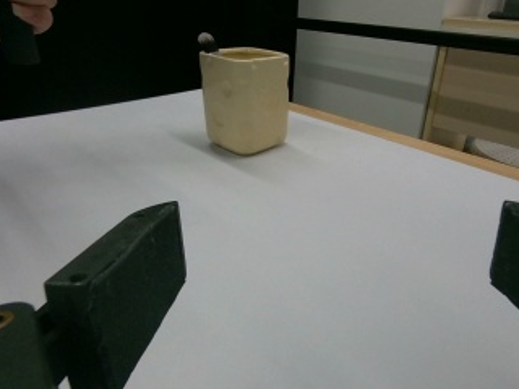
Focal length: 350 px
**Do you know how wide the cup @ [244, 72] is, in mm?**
99 millimeters

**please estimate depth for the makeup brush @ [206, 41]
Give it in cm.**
40.3 centimeters

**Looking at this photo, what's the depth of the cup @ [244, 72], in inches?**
14.4 inches

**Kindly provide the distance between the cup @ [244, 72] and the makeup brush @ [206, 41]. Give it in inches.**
3.1 inches

